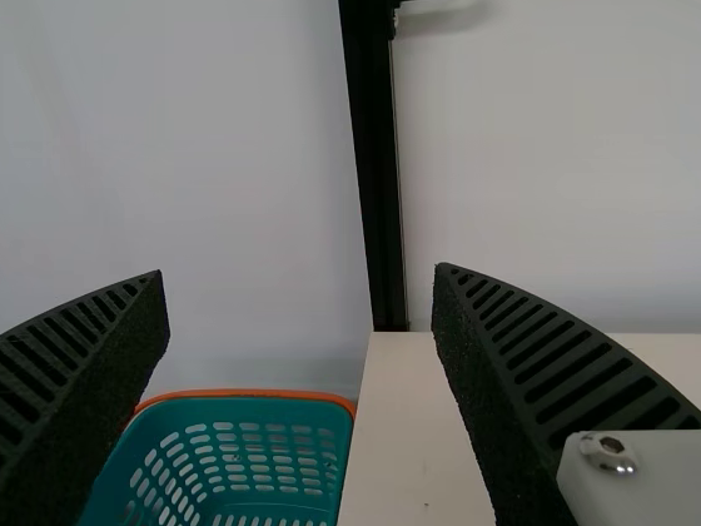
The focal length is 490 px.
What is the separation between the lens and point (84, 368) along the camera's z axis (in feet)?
0.295

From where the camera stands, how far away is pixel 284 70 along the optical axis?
49.9cm

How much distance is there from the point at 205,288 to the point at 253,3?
1.189 ft

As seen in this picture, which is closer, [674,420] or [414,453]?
[674,420]

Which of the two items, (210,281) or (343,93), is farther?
(210,281)

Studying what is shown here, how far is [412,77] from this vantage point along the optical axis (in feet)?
1.636

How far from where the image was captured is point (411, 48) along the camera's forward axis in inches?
19.11

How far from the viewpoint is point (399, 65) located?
49.5cm

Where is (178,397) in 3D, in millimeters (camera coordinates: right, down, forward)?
(-207, 162, 577)

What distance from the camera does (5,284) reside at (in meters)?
0.710

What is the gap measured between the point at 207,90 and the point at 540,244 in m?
0.412

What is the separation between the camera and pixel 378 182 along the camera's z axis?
521 millimetres

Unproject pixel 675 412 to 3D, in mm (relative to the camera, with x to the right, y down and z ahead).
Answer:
(53, 24, 81)

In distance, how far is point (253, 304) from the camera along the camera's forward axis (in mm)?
669

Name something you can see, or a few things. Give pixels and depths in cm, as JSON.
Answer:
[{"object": "basket", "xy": [245, 395], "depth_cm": 58.7}]

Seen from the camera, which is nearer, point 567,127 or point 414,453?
point 414,453

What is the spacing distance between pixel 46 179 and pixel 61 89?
12.6 cm

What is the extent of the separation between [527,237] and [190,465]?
0.513 meters
